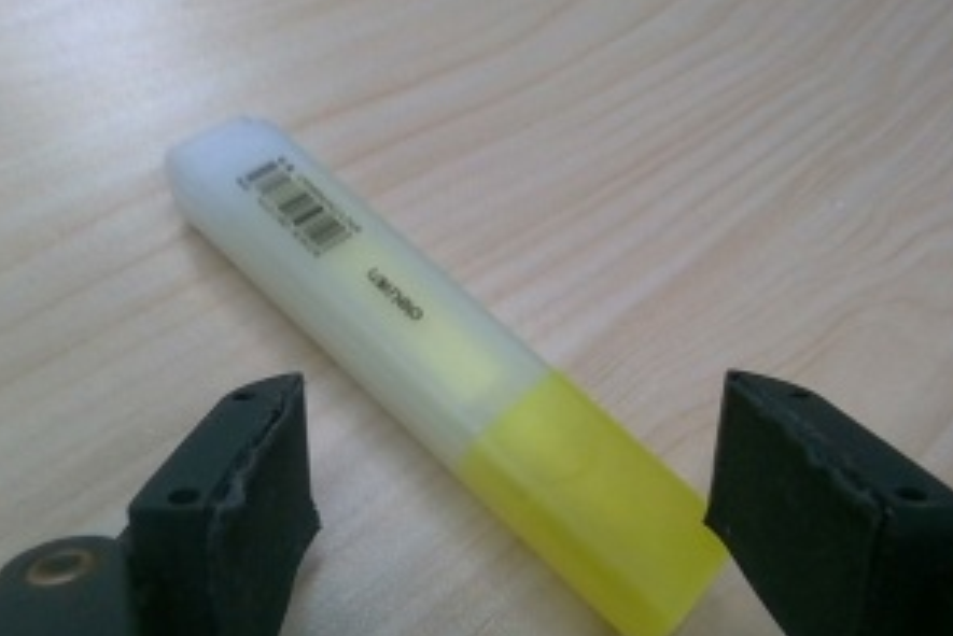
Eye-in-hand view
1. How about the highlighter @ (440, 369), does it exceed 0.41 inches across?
Yes
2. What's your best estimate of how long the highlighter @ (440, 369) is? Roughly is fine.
5 inches
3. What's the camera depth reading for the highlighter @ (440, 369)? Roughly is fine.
4 inches
